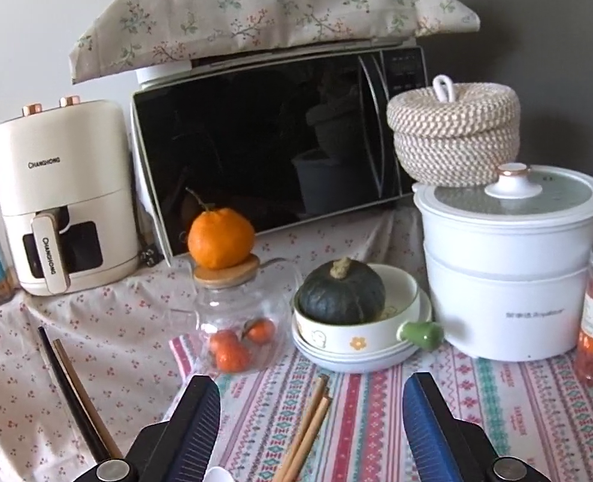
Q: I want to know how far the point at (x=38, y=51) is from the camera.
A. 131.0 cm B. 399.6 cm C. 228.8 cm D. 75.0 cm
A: D.
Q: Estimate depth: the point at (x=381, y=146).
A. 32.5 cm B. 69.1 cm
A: B.
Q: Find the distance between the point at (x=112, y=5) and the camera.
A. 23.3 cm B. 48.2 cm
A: B.
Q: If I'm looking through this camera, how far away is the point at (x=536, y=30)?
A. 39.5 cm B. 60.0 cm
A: B.
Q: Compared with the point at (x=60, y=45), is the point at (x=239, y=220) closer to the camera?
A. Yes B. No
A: A.
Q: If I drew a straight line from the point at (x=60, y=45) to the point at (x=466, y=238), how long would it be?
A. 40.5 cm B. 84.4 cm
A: B.
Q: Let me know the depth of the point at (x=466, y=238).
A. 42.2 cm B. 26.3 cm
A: A.
